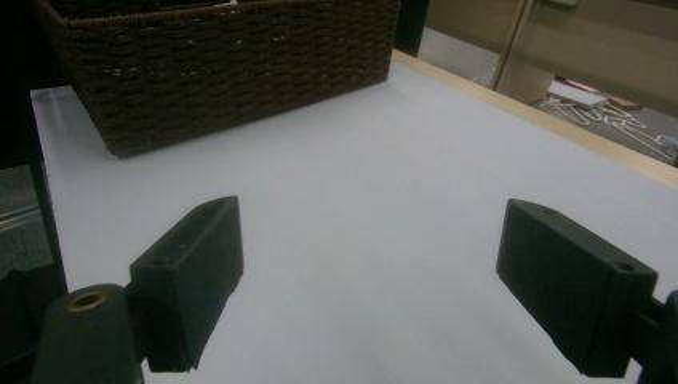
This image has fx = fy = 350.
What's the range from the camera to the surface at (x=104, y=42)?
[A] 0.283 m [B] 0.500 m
[A] 0.283 m
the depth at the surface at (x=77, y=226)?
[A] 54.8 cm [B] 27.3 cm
[B] 27.3 cm
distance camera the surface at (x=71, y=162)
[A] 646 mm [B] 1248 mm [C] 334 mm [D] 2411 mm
[C] 334 mm
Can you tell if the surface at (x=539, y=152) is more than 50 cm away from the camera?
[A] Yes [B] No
[B] No
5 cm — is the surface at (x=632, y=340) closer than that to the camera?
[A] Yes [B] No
[B] No
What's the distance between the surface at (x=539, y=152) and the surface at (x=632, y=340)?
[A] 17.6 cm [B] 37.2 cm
[B] 37.2 cm
